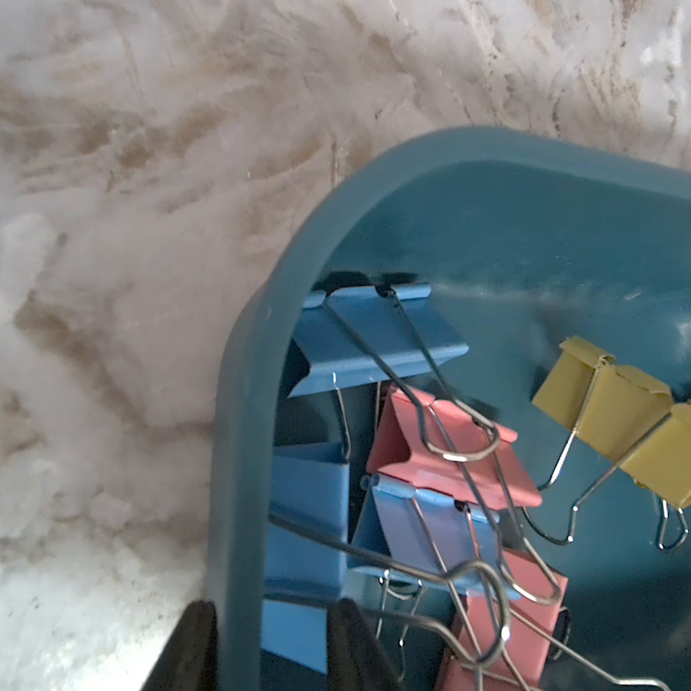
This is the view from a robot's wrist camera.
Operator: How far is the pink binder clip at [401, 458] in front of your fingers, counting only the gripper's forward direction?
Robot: Roughly 4.1 centimetres
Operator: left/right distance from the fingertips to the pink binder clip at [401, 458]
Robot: 3.4 centimetres to the right
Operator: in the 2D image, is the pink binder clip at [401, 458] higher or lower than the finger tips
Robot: Higher
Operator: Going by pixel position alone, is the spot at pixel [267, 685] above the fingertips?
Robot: No
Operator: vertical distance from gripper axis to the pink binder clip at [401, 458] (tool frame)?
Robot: 0.5 centimetres up
